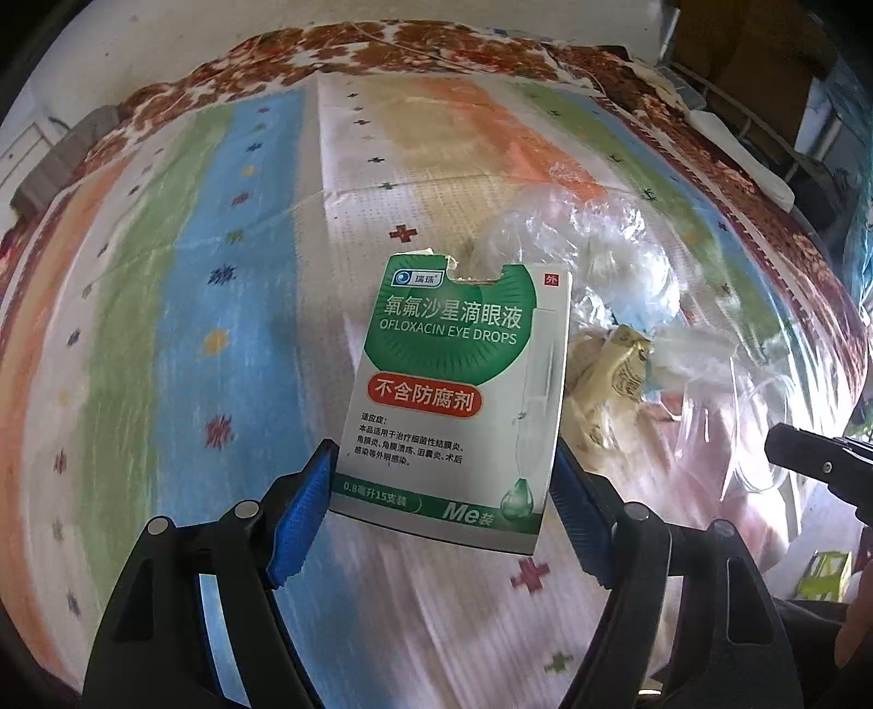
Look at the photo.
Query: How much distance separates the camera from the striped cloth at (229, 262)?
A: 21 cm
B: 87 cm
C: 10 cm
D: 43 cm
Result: A
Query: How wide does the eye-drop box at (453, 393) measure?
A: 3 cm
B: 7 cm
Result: B
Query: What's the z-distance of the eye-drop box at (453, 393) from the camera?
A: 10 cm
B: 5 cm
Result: A
